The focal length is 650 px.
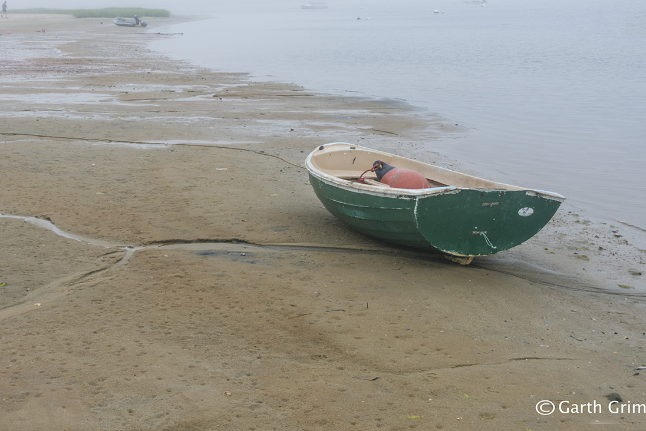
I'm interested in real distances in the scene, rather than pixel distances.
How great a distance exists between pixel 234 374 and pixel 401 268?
2.66m

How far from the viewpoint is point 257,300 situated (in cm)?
586

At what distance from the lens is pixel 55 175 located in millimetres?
9439

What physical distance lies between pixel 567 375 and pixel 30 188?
23.5 ft

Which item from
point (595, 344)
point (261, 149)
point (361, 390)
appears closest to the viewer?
point (361, 390)

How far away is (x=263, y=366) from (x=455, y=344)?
5.21 ft

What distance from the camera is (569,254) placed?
7947mm

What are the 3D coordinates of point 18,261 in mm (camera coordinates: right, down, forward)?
(-3129, 472, 6403)

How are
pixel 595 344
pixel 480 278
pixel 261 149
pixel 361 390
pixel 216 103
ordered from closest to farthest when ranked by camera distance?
pixel 361 390 → pixel 595 344 → pixel 480 278 → pixel 261 149 → pixel 216 103

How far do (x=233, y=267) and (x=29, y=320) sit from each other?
2.09 meters

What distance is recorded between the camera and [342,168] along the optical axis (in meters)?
8.93

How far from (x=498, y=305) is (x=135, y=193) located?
5103mm

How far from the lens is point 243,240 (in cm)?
737

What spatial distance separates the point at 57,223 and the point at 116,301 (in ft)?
7.75

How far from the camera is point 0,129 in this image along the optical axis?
1245 cm

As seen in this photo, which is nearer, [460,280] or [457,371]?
[457,371]

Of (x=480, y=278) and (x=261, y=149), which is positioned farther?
(x=261, y=149)

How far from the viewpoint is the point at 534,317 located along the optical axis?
606cm

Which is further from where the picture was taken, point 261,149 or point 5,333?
point 261,149

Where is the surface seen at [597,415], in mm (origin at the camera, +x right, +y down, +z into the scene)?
(1854, 1356, 4605)

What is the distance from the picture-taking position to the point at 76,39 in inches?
1647

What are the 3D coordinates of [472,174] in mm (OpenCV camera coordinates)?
(2576, -716, 11499)

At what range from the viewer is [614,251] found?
27.0ft
